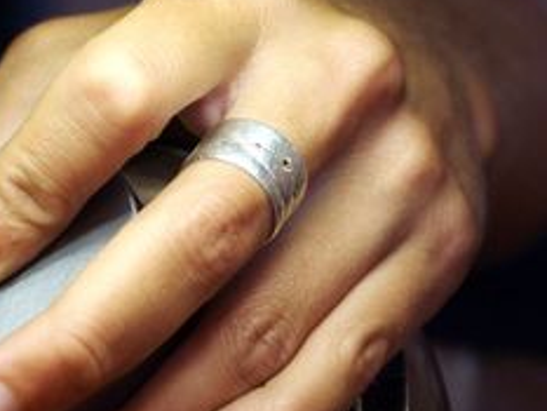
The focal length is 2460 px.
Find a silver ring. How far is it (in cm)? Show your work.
Pixel: (259, 163)
Edges: (217, 127), (301, 198)
Apparent size = sqrt((301 - 217)^2 + (198 - 127)^2) = 110 px
True size ≈ 2.0 cm
Distance from the camera = focal length * true size / apparent size = 2460 * 2.0 / 110 = 44.7 cm
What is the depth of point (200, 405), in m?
0.455
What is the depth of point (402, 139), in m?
0.496
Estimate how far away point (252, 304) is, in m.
0.461
